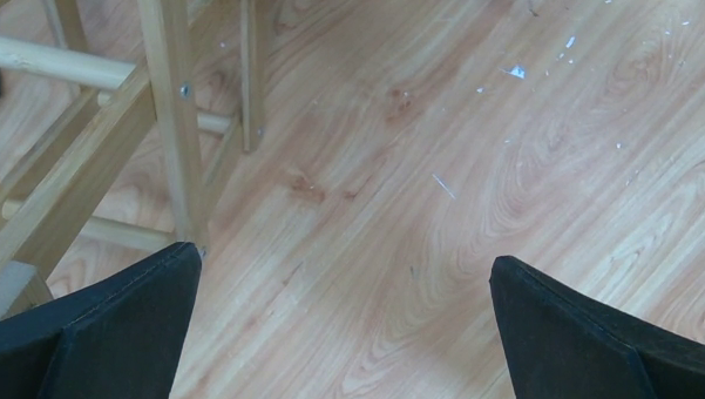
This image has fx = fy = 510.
**How far away does the wine rack at pixel (162, 87) sit from the point where this was shot, in millimeters?**
roughly 189 mm

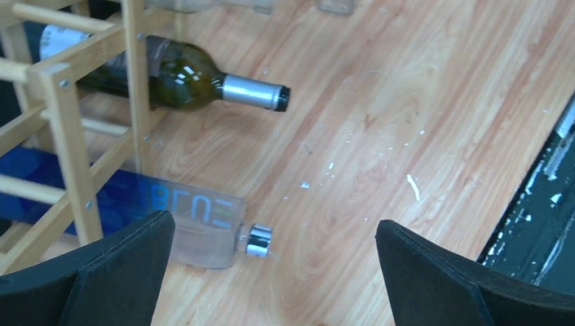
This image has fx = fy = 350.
**How far away does the dark green wine bottle at pixel (167, 69) sit from the point where this was shot, in millimeters?**
roughly 354 mm

